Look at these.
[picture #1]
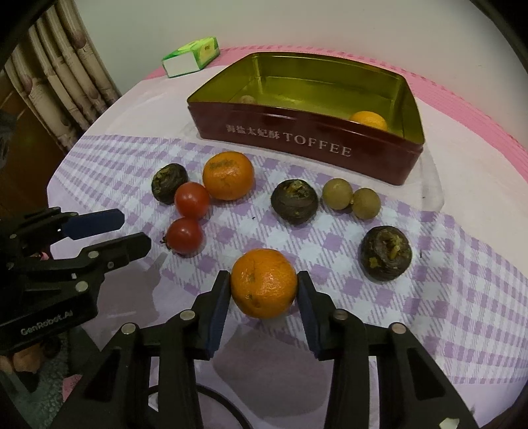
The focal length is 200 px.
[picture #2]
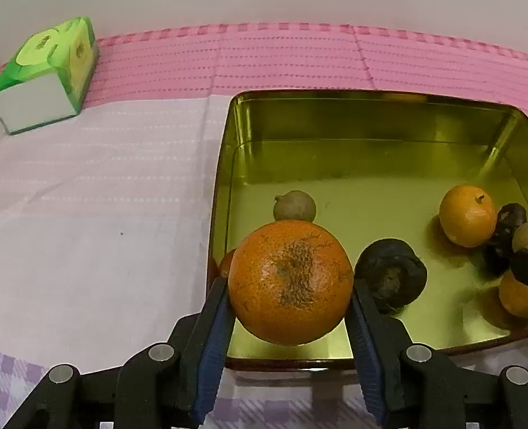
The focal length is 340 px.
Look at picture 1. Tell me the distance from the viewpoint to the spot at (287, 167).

0.178 meters.

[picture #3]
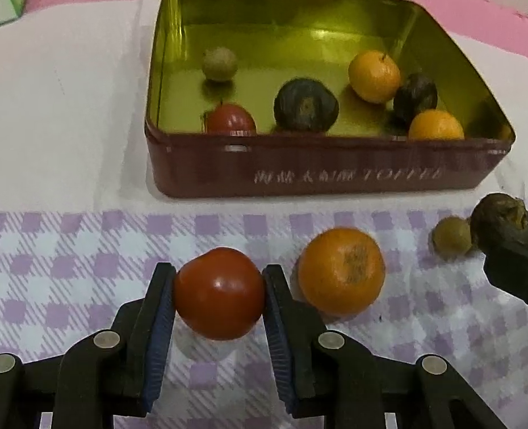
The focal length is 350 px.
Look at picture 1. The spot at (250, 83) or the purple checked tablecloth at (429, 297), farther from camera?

The spot at (250, 83).

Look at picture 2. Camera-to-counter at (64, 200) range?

0.239 meters.

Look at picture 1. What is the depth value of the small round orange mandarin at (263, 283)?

0.100 meters.

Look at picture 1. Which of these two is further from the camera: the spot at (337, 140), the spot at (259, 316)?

The spot at (337, 140).

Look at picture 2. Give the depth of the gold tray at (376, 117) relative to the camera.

0.239 meters.

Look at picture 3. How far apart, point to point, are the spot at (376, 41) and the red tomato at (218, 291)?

0.295 meters.

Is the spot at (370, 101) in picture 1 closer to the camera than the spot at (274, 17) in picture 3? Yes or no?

Yes.

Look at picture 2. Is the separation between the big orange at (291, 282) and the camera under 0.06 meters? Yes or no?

No.

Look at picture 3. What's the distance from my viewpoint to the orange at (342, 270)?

0.147 meters.

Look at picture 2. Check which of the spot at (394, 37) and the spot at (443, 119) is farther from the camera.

The spot at (394, 37).

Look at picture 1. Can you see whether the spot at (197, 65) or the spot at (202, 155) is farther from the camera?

The spot at (197, 65).

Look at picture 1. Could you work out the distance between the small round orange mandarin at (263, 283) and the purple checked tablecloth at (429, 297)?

0.122 meters.

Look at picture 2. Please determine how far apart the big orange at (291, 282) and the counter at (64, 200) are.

0.220 meters.

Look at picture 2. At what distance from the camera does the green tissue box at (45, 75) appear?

0.256 meters.

